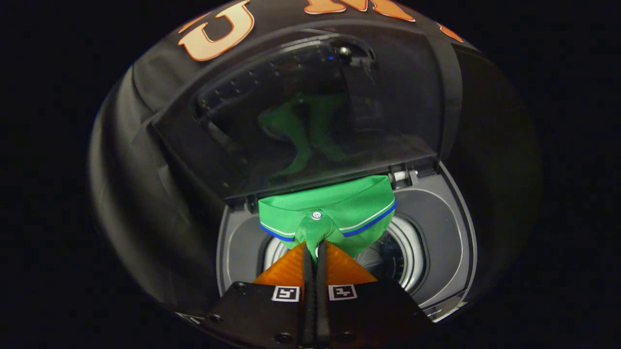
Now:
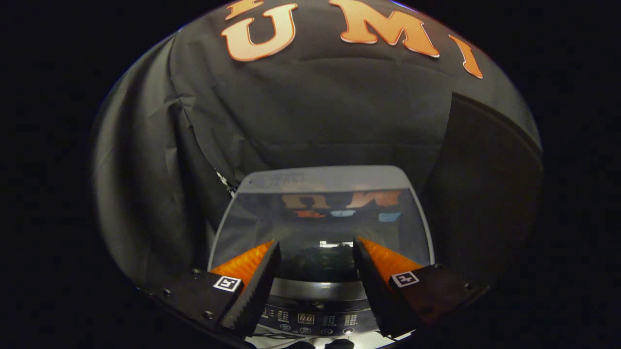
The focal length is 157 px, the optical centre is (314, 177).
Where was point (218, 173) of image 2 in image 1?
[216, 179]
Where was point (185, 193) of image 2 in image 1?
[188, 208]
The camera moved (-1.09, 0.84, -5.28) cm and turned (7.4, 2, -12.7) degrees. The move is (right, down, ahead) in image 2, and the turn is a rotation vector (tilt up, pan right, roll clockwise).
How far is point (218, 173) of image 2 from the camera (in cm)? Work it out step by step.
Same point in image 1: (216, 179)
Lens distortion: too large to triangulate
Depth: about 70.8 cm
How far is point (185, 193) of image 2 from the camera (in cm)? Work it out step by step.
Same point in image 1: (188, 208)
Lens distortion: too large to triangulate
Depth: about 49.6 cm
